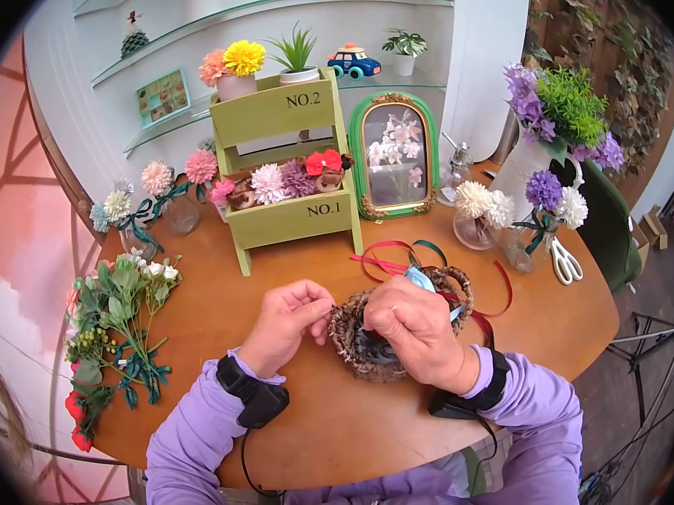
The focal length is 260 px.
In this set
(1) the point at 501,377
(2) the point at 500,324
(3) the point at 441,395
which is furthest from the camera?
(2) the point at 500,324

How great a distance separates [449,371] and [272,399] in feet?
0.590

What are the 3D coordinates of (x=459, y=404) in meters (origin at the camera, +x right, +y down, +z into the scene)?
(0.143, 0.179, 0.241)

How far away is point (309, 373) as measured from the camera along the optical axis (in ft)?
1.124

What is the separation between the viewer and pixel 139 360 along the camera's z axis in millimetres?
333

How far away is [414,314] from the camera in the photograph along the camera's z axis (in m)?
0.205

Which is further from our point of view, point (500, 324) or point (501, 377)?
point (500, 324)

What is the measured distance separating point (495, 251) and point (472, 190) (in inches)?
5.44

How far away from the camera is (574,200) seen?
0.841 feet

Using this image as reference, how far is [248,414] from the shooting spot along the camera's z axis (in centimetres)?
23.5

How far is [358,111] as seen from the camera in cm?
39.6

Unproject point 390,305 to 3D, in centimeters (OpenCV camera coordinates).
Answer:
(4.4, 4.4, 21.0)

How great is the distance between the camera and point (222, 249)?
0.495 m

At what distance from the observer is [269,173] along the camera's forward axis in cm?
35.0

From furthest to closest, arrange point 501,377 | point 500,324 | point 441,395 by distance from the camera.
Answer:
point 500,324 > point 441,395 > point 501,377

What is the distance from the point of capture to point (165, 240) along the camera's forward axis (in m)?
0.523

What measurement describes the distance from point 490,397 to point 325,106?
447 mm

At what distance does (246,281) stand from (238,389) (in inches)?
8.74

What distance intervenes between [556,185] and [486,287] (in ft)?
0.702

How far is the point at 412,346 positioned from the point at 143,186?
51.9cm

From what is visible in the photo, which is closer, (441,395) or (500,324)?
(441,395)

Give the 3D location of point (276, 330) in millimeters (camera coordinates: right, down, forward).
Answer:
(-65, 83, 263)
